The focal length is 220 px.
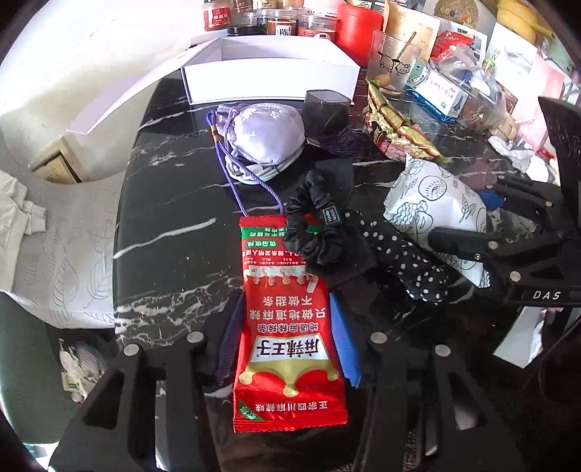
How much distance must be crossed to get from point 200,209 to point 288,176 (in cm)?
7.7

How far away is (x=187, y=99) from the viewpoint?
0.856 feet

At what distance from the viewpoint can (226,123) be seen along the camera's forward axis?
0.527ft

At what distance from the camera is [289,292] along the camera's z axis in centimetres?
12.0

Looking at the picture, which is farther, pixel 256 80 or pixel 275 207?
pixel 256 80

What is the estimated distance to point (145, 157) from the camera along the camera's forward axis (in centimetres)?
19.4

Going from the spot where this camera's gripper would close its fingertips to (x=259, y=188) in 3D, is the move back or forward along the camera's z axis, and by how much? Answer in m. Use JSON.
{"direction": "forward", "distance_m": 0.046}

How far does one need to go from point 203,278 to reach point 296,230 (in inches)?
2.69

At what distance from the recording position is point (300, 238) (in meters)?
0.12

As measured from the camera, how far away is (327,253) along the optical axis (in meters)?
0.12

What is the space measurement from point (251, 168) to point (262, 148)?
18 millimetres

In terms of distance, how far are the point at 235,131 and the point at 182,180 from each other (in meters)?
0.06

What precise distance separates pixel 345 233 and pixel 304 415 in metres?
0.10

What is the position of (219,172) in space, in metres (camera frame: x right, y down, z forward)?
(-0.060, -0.053, 0.184)

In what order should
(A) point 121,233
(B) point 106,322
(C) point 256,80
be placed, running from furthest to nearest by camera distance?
(B) point 106,322, (C) point 256,80, (A) point 121,233

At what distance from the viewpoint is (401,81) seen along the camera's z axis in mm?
284

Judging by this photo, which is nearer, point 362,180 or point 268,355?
point 268,355

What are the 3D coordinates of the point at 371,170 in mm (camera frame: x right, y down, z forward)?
(80, -61, 198)

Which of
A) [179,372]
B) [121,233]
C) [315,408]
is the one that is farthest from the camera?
[121,233]

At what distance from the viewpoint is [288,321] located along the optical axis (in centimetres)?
11.2

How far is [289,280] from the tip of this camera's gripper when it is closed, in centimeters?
1.1

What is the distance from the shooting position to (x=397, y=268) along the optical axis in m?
0.13

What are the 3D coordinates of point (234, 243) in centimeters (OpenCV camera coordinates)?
(-3.6, 0.6, 15.1)

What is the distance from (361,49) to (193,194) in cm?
48.3

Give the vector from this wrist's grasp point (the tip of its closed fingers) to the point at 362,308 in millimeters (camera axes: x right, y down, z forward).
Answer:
(49, 14, 2)

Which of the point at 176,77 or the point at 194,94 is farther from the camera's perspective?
the point at 176,77

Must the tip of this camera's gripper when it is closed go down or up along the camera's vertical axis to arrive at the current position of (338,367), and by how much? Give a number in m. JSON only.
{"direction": "down", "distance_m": 0.035}
